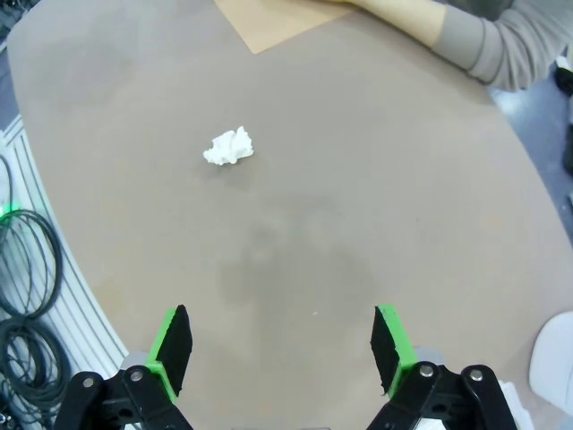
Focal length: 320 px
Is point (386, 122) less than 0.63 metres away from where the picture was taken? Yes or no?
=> yes
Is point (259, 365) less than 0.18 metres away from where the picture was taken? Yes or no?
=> no
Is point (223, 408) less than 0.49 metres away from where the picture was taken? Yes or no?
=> yes
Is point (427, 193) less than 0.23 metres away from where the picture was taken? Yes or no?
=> no
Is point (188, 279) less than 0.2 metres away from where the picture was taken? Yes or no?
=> no
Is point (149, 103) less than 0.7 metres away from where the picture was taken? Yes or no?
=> yes
